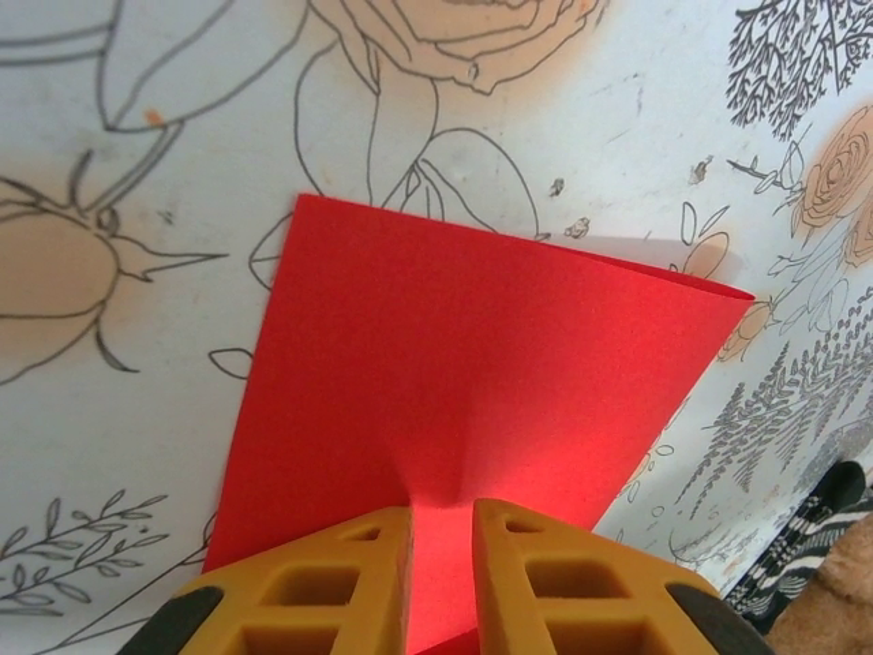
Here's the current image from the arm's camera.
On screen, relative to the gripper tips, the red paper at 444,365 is higher.
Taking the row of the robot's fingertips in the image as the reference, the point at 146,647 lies below it.
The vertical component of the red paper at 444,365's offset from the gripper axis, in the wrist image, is 34 mm up.
